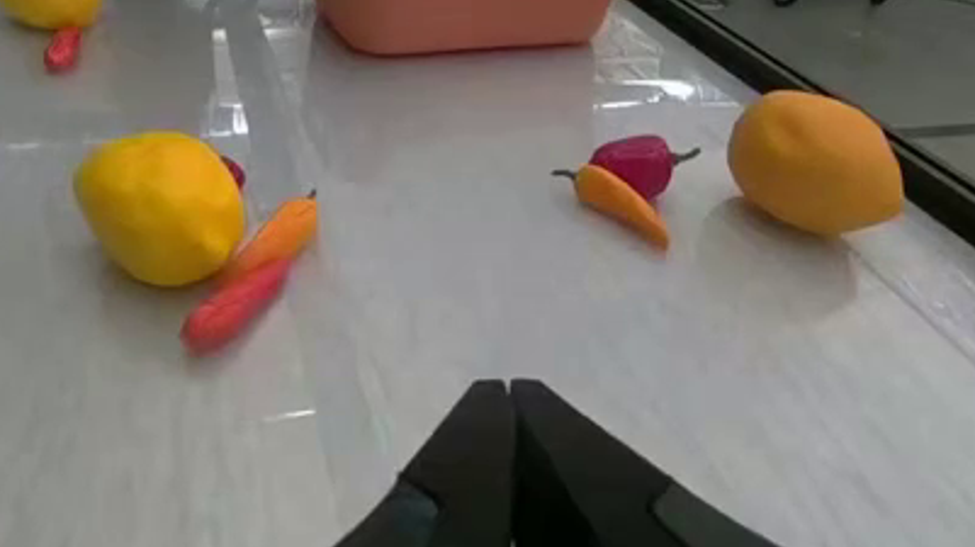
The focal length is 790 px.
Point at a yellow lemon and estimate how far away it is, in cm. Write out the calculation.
Location: (159, 198)
Edge pixels: (129, 138), (198, 277)
Size in pixels = sqrt((198 - 129)^2 + (277 - 138)^2) = 155 px
Real size: about 5.6 cm
Depth = focal length * real size / size in pixels = 790 * 5.6 / 155 = 28.5 cm
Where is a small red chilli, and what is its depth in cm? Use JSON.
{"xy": [220, 319], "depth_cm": 26.6}
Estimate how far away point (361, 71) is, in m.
0.47
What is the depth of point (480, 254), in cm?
32.8
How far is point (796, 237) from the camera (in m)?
0.36
